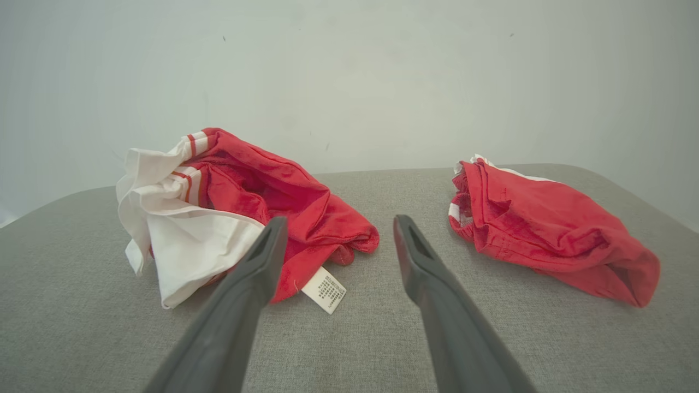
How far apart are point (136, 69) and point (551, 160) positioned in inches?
39.00

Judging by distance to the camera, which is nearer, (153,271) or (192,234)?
(192,234)

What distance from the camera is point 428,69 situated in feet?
1.810

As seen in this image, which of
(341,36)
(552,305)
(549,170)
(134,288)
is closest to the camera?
(552,305)

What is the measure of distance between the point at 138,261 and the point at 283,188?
0.478ft

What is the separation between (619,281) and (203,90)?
75.0cm

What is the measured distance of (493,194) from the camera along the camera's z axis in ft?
0.848

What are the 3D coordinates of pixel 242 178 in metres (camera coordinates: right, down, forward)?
(-0.103, -0.018, 0.261)

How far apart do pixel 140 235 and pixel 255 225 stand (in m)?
0.102

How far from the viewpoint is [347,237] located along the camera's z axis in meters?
0.246

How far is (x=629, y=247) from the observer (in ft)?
0.602

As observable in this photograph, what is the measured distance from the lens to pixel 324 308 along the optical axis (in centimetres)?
22.0

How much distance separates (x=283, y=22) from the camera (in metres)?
0.533

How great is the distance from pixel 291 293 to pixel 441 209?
21.1 cm

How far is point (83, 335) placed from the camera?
22.0 centimetres

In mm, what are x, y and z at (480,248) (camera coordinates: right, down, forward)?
(116, 46, 234)

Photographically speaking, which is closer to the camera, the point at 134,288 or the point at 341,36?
the point at 134,288

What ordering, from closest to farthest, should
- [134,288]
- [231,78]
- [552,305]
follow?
[552,305] < [134,288] < [231,78]

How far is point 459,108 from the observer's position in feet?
1.904

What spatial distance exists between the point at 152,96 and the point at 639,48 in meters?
1.063

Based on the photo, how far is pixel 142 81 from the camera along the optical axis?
23.91 inches

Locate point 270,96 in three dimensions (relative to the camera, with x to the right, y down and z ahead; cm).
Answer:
(-17.6, -22.6, 60.2)
